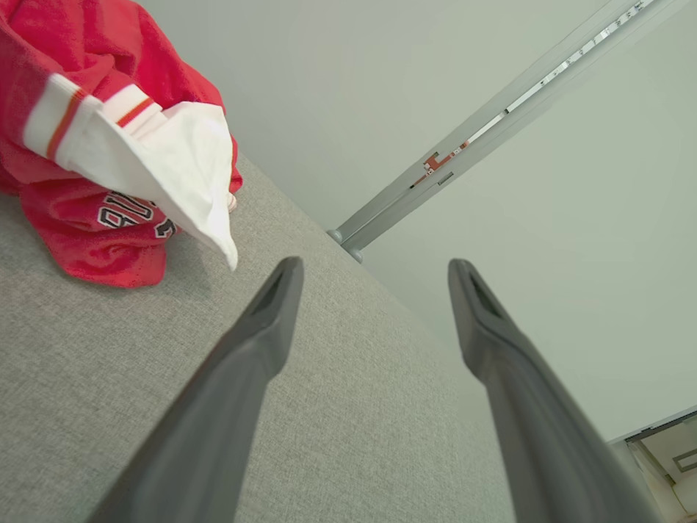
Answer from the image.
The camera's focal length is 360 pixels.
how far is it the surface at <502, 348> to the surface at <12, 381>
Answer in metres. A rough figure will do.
0.19

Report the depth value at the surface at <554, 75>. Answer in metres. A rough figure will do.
0.57

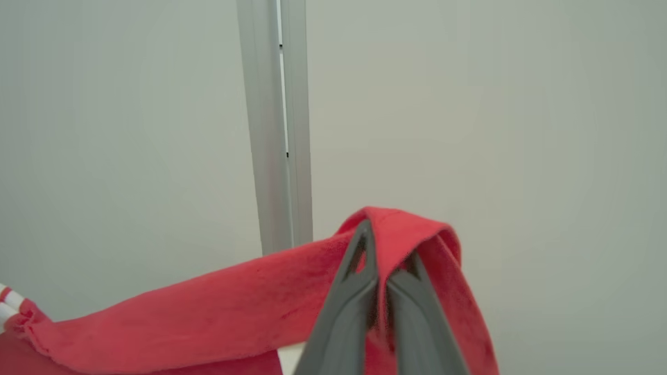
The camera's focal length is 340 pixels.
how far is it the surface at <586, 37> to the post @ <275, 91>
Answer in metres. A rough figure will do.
0.29

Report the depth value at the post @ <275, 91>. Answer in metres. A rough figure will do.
0.38

